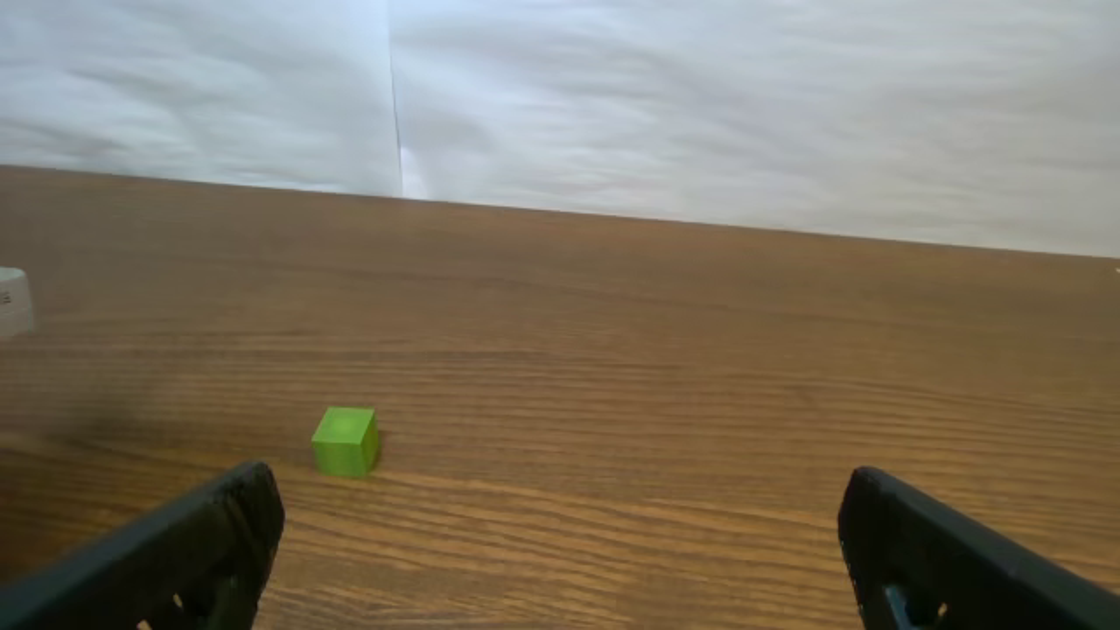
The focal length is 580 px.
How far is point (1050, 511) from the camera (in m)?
0.32
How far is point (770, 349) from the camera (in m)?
0.44
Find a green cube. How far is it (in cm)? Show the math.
Pixel: (343, 440)
Endpoints: (345, 408), (345, 476)
Apparent span = 476 − 408 = 68 px
Physical span ≈ 3.7 cm
Depth = focal length × physical span ÷ apparent span = 580 × 3.7 ÷ 68 = 31.6 cm
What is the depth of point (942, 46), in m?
0.51
